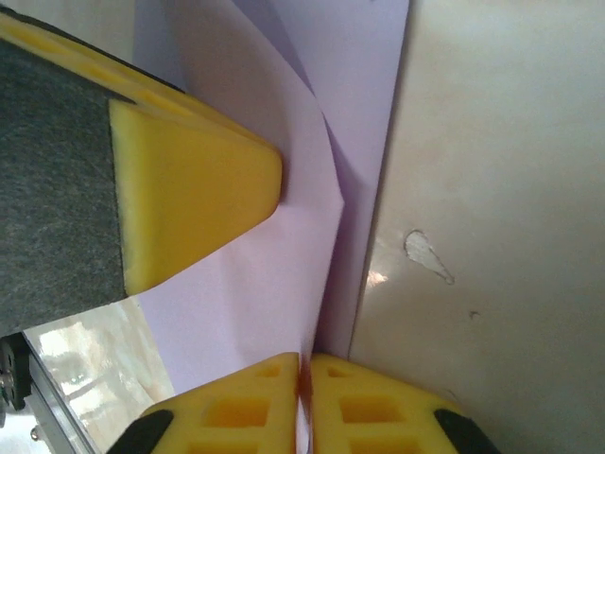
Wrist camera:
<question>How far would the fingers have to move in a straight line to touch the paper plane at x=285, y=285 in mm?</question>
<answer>About 22 mm</answer>
